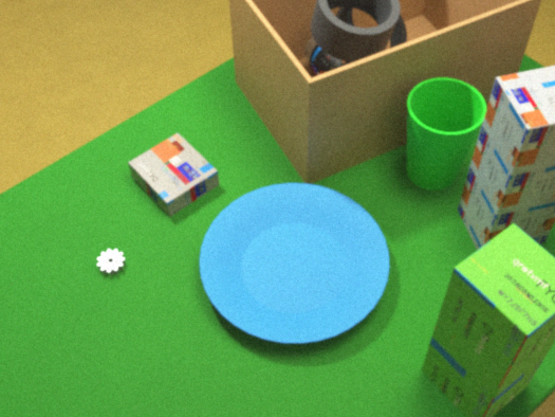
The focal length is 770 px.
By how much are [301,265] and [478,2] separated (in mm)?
413

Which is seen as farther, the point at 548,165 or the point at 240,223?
the point at 240,223

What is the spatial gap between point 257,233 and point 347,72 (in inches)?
8.23

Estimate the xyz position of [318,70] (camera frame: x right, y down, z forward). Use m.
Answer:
(0.053, -0.176, 0.982)

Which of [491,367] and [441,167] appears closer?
[491,367]

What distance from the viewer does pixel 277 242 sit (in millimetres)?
869

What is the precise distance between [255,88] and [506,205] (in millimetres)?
349

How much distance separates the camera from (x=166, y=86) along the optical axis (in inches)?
80.65

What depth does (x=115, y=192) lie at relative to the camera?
921mm

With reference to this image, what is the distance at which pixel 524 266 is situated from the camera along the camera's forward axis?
2.039 feet

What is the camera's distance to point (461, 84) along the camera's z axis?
86.3 centimetres

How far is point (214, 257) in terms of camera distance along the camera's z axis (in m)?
0.843

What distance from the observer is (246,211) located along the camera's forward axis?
2.891 feet

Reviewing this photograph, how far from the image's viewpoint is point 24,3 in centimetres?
226.0

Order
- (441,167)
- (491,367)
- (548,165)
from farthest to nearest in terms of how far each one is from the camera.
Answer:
(441,167), (548,165), (491,367)

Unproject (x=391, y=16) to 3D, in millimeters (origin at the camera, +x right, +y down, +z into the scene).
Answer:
(129, -216, 866)

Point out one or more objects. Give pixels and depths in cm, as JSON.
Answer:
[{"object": "cup", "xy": [445, 114], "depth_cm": 90.1}, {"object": "plate", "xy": [294, 263], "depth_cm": 85.3}, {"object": "box", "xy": [529, 151], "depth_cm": 71.6}]

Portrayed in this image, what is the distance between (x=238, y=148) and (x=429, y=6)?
355 millimetres
